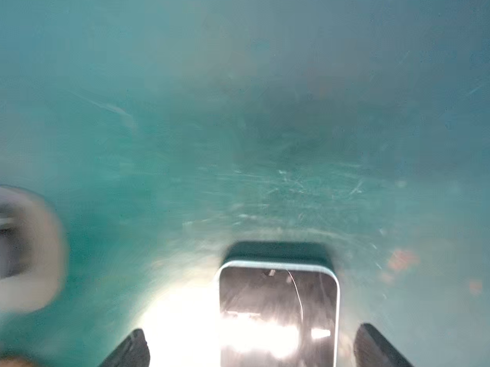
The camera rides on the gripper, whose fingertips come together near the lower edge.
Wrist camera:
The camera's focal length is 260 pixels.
(1) Hey, is the hand aimed at the phone at (x=277, y=341) to within about 4.4cm?
Solution: No.
(2) By how much should the gripper move forward to bring its tips level with the phone at (x=277, y=341)? Roughly is fine. Tell me briefly.
Solution: Close to 4cm.
